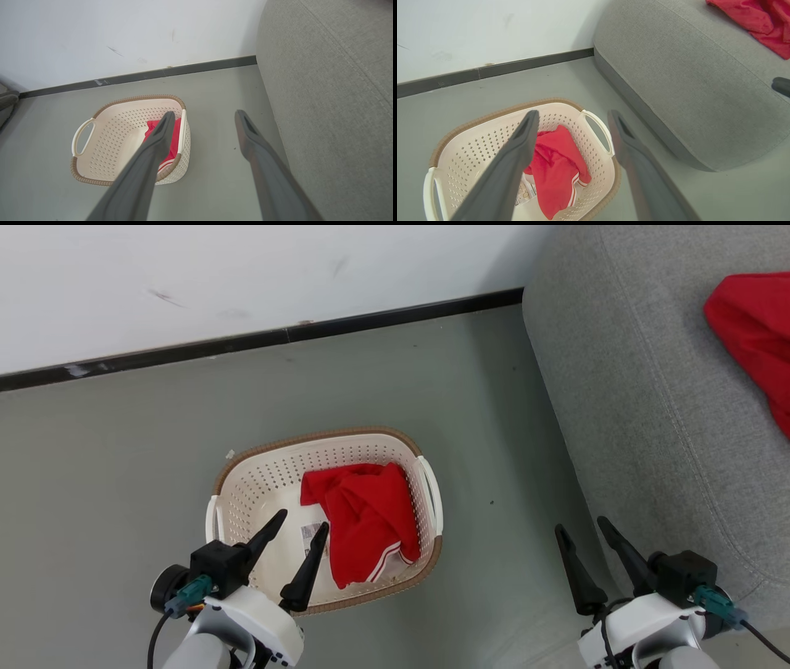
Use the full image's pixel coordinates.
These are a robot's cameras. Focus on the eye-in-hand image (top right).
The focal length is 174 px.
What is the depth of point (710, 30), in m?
0.36
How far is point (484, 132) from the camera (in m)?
0.33
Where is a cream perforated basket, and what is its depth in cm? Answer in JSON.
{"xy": [467, 141], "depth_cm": 31.4}
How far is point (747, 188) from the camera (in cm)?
53.2
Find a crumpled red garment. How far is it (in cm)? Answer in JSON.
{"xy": [555, 170], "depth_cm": 34.2}
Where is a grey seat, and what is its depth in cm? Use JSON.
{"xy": [690, 71], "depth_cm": 37.8}
